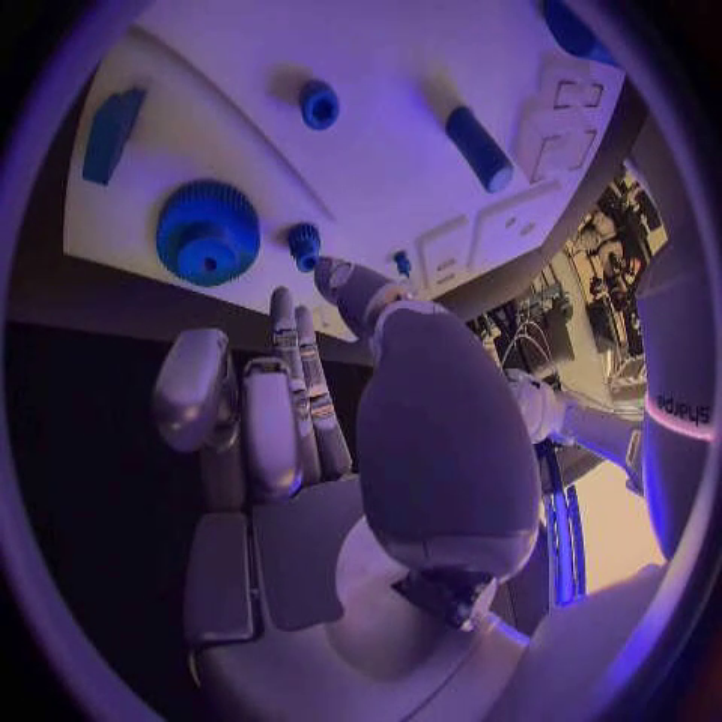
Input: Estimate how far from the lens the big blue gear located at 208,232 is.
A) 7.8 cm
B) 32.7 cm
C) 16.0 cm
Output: A)
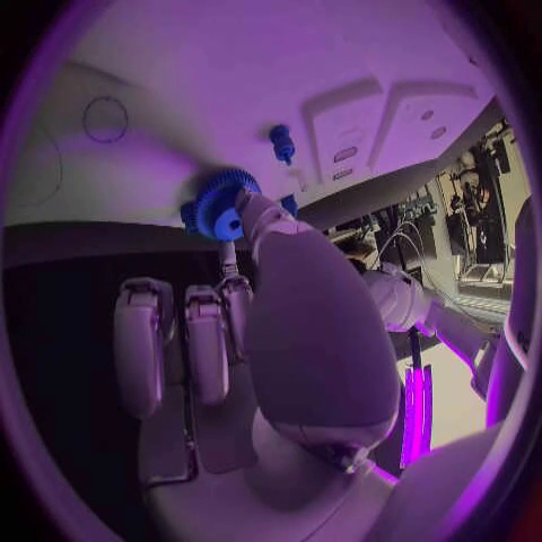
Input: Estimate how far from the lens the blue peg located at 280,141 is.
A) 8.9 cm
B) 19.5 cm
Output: A)
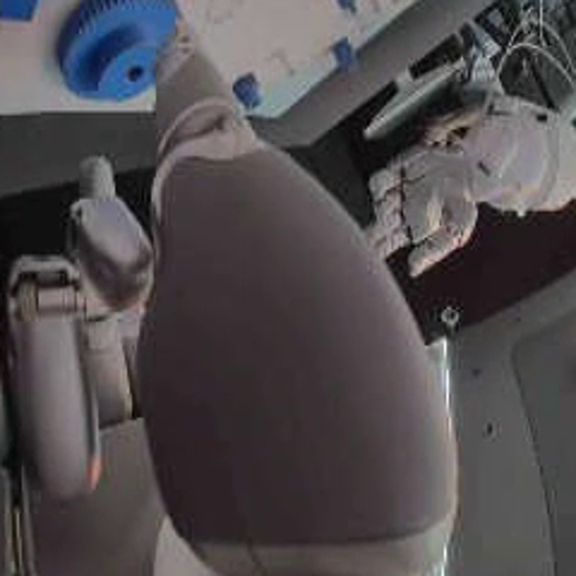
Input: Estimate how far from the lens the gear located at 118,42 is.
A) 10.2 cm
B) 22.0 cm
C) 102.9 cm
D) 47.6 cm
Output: A)
